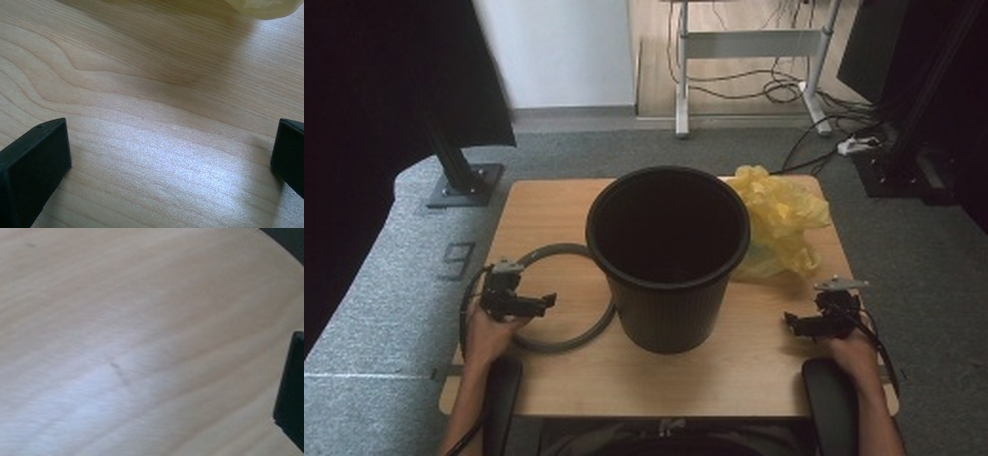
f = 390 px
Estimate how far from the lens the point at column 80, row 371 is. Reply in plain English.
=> Depth: 154mm.
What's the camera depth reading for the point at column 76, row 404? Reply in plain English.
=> The point at column 76, row 404 sits about 147mm away.
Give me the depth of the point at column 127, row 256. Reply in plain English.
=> Looks like 188mm.
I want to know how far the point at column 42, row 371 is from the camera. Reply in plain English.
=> The depth is 149mm.
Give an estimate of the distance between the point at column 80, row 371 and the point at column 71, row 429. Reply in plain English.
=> My estimate is 24mm.
